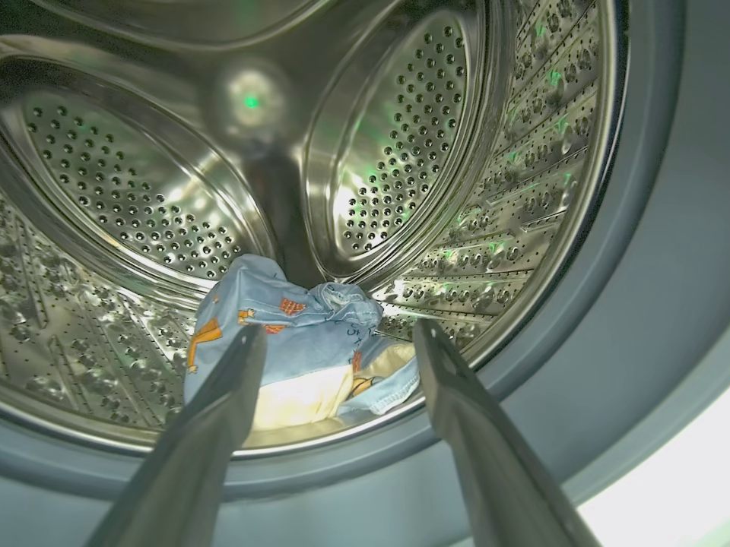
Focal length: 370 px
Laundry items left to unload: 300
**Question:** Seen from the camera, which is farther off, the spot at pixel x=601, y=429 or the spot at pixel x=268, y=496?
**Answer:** The spot at pixel x=268, y=496.

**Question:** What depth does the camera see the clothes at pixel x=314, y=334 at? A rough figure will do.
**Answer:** 258 millimetres.

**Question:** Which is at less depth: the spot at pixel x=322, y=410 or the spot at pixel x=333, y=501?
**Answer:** The spot at pixel x=333, y=501.

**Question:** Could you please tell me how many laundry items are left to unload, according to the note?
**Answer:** 300 items

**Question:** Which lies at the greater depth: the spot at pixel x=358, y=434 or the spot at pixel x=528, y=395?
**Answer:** The spot at pixel x=358, y=434.

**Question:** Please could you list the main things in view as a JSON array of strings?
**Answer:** ["metal drum", "light blue patterned fabric", "two gripper fingers", "grey door rim"]

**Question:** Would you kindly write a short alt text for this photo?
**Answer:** A gripper reaches toward a light blue patterned garment inside a metal washing machine drum.

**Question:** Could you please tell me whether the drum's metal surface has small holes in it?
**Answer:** Yes, it does.

